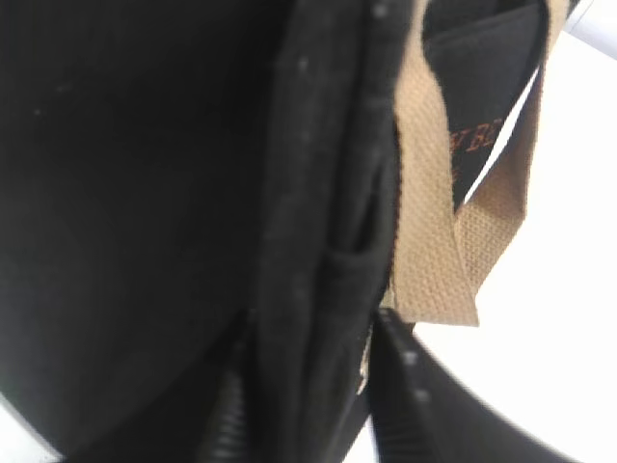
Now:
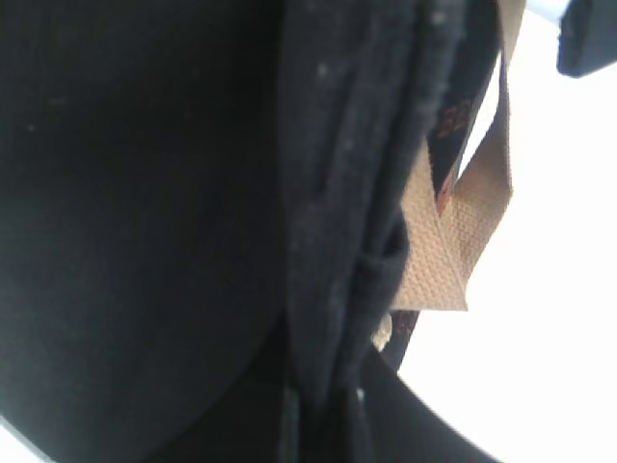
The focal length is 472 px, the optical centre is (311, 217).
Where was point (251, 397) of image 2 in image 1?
on the gripper
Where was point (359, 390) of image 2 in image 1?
on the gripper
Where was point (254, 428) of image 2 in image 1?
on the gripper
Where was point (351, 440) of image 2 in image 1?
on the gripper
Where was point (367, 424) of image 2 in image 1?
on the gripper
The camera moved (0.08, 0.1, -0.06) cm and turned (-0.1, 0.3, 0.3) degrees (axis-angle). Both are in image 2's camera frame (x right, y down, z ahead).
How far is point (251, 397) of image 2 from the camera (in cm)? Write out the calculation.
Same point in image 1: it moves with the camera, so can't triangulate
Estimated depth: about 7.8 cm
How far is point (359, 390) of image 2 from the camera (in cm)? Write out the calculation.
Same point in image 1: it moves with the camera, so can't triangulate
Estimated depth: about 8.0 cm
